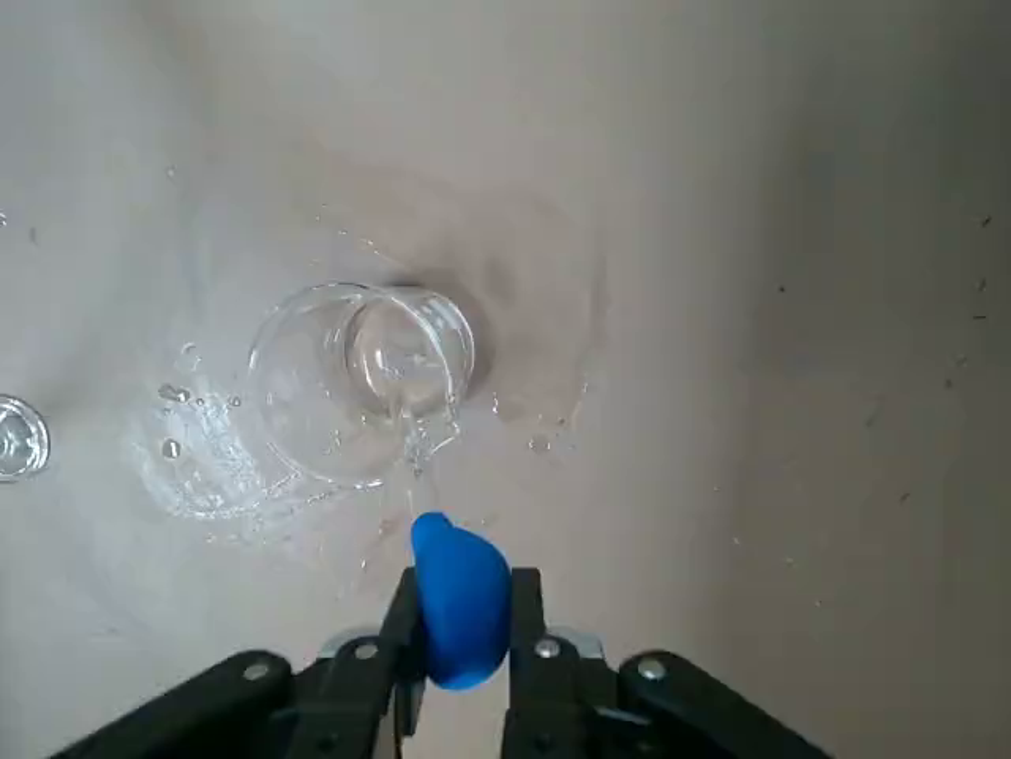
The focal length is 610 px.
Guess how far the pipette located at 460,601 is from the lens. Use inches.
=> 5.1 in.
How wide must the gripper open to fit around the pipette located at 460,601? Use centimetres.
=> 2.0 cm.
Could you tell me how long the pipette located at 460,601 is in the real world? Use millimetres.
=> 34 mm.
